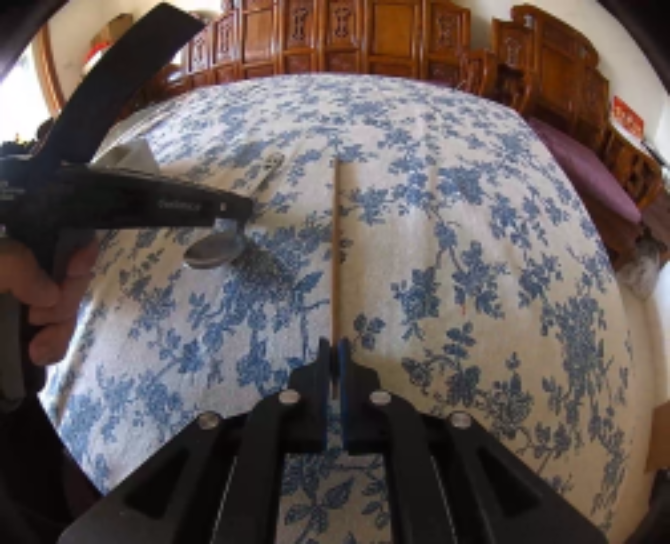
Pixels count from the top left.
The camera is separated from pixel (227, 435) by 65 mm.
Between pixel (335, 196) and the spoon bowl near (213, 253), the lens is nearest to the spoon bowl near (213, 253).
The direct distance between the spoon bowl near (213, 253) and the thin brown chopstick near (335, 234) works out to 81 mm.
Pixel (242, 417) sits 72 mm from the camera.
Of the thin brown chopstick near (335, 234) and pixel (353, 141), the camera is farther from pixel (353, 141).
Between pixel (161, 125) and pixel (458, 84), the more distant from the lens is pixel (458, 84).
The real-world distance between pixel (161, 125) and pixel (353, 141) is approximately 474 mm.
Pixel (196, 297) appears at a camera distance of 151 mm.
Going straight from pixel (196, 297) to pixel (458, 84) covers 1244 mm.
